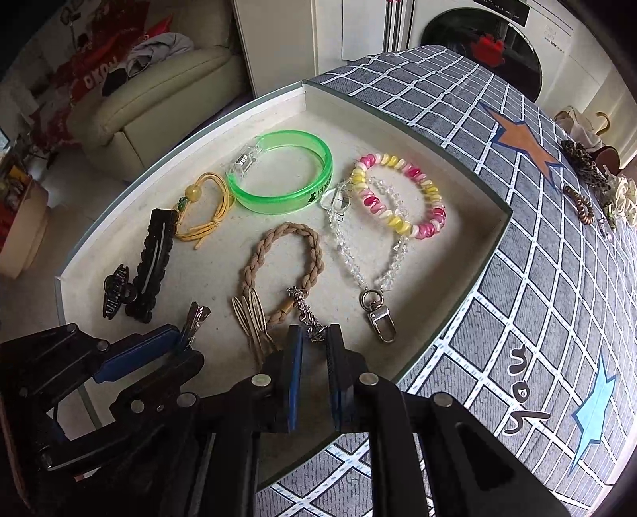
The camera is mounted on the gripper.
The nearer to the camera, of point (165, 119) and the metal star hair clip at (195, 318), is the metal star hair clip at (195, 318).
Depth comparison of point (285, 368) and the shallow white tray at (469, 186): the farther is the shallow white tray at (469, 186).
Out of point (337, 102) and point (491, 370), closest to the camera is point (491, 370).
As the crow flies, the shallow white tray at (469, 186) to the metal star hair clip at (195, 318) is 0.195 m.
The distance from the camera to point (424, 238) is 0.145 m.
